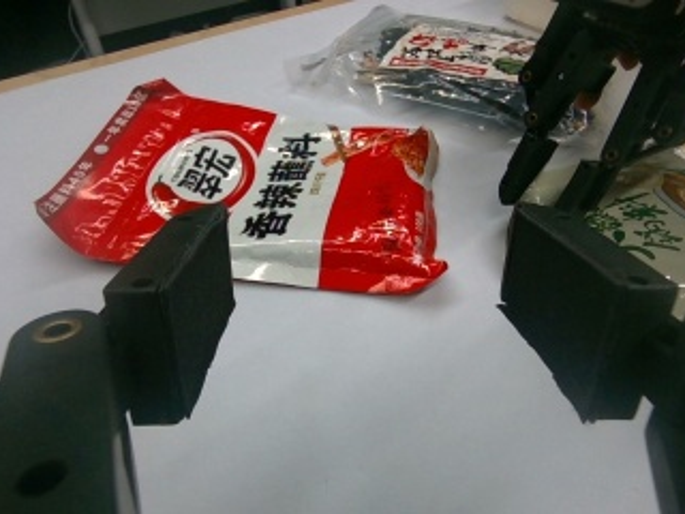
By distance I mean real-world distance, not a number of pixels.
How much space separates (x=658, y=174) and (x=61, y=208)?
35.3 centimetres

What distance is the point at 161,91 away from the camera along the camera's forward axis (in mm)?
328

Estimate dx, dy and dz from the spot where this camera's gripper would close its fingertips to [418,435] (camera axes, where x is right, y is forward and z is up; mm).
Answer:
(26, 78, -76)

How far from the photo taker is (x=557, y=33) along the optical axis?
0.763 feet

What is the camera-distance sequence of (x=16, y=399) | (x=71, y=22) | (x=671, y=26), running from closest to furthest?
(x=16, y=399), (x=671, y=26), (x=71, y=22)

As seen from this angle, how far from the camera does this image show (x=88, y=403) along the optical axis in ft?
0.20

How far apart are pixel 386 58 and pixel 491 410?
29.9 centimetres

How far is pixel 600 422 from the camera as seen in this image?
0.623 ft

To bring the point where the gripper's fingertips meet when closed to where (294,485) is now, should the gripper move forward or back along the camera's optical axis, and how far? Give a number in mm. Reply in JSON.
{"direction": "forward", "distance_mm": 64}

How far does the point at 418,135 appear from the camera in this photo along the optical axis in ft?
1.01

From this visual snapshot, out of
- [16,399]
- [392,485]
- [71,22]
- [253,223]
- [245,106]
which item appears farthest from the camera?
[71,22]

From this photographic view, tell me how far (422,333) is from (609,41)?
0.16 metres

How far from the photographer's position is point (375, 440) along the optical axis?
0.18 metres

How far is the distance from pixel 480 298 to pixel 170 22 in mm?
1870

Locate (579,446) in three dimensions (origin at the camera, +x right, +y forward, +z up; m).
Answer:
(0.094, 0.183, -0.075)

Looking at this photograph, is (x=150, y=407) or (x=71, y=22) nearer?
(x=150, y=407)

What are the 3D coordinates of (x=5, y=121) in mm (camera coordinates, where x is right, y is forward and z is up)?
(-261, 355, 105)

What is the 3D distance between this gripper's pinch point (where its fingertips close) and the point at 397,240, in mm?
132

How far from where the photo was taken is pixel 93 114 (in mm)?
361

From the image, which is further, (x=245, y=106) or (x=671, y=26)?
(x=245, y=106)

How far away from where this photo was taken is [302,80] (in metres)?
0.39

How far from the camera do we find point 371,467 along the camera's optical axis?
0.18m

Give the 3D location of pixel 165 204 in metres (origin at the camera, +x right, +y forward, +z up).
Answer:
(-0.103, 0.270, 0.031)

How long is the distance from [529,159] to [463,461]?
0.16 m

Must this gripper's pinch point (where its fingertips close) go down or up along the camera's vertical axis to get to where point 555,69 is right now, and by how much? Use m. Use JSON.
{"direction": "up", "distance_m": 0.091}

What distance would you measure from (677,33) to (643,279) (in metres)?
0.18

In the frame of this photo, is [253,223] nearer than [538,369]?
No
